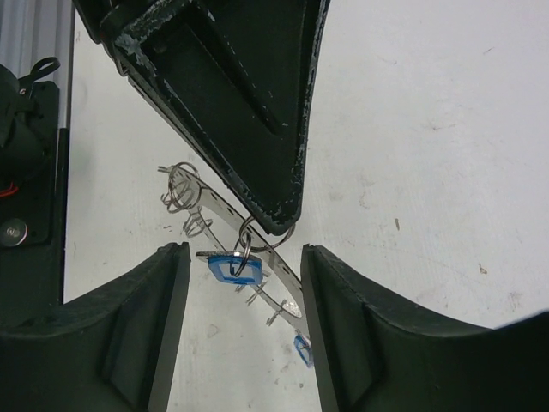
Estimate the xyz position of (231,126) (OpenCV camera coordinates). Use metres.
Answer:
(-0.014, -0.025, 0.117)

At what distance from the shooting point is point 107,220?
38.4cm

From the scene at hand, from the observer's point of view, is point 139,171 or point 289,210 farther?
point 139,171

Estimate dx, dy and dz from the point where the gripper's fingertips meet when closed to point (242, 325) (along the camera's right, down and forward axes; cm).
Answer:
(-1.9, 9.7, 20.7)

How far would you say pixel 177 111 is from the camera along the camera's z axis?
4.23 inches

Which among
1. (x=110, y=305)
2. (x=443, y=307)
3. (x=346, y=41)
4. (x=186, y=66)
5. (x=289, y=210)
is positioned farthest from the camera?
(x=346, y=41)

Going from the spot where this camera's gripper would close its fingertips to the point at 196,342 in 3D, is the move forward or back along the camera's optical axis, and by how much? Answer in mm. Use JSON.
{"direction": "forward", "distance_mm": 200}

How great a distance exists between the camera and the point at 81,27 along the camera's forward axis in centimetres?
46.5

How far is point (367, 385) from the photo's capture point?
7.0 cm

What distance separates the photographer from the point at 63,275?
36.7 centimetres

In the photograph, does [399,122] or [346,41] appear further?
[346,41]

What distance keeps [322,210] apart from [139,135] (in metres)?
0.223

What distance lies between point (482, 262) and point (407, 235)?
77 millimetres

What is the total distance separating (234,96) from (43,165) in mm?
361

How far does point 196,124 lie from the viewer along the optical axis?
112mm

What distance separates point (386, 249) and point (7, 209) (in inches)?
15.68

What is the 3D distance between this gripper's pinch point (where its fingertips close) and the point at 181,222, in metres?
0.252

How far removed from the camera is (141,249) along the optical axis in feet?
1.234

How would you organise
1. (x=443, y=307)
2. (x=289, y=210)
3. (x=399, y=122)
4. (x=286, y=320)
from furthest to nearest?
(x=399, y=122) > (x=443, y=307) > (x=286, y=320) > (x=289, y=210)

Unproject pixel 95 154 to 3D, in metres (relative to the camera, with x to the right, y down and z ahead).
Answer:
(-0.203, -0.059, 0.408)

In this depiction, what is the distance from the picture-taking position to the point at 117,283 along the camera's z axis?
0.095 metres

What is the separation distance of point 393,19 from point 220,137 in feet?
1.492

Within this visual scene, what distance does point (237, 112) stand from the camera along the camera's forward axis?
11.7 centimetres

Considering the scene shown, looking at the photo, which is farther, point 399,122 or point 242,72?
point 399,122

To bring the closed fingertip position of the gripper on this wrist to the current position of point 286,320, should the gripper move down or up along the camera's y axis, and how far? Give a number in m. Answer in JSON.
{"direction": "down", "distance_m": 0.088}

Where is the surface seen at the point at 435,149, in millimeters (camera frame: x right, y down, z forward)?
(177, -62, 423)

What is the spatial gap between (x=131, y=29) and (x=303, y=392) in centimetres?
33.3
